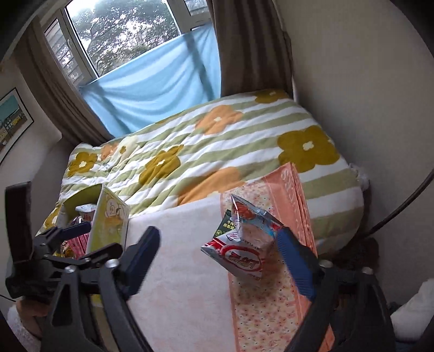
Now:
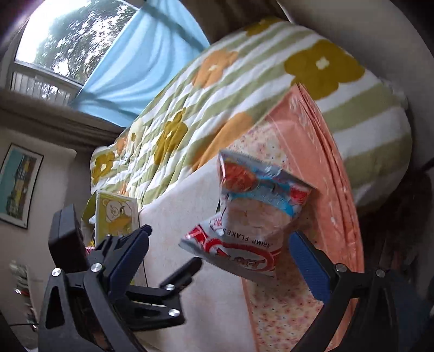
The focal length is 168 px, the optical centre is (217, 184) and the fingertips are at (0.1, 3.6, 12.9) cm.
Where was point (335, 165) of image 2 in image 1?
[304, 213]
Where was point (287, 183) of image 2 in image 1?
[270, 220]
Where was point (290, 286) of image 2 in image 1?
[267, 287]
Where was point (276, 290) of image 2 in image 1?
[256, 290]
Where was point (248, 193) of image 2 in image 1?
[250, 221]
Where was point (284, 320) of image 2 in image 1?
[261, 313]
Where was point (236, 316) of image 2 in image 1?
[221, 313]
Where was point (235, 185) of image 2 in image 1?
[244, 215]
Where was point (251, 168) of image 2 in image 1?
[251, 207]
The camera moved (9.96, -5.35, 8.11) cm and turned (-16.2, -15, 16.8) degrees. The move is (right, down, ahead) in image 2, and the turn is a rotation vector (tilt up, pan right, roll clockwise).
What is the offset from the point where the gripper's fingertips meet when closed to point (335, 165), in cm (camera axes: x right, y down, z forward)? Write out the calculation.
Same point in image 1: (304, 213)
Lens distortion: too large to triangulate
Estimated depth ≈ 12.8 cm
Right of the camera ≈ 11.2 cm
Down from the camera ≈ -1.8 cm
From the fingertips = (right, down, depth) - fingertips = (11.2, -1.8, 12.8) - (0.1, 3.6, 12.9) = (11.1, -5.4, -0.1) cm
Between the fingers? no
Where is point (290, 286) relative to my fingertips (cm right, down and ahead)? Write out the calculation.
Same point in image 1: (267, 287)
Lens distortion: large, but it has little effect on this depth
Without the rotation = (267, 287) rotated by (16.2, 15, -16.8) degrees = (333, 215)
Disparity in y = 215 - 286 = -71 px
Pixels from centre = 215 - 184 = 31 px
Depth = (focal length * move down - pixels from centre * move ahead) / disparity = (168 * (-5.35) - 31 * 8.11) / (-71) = (-898.8 - 251.41) / (-71) = -1150.21 / (-71) = 16.2 cm
Right of the camera ≈ 9.0 cm
Down from the camera ≈ 12.5 cm
From the fingertips = (right, down, depth) - fingertips = (9.0, 12.5, 16.2) - (0.1, 3.6, 12.9) = (8.9, 8.9, 3.3) cm
Between the fingers? no
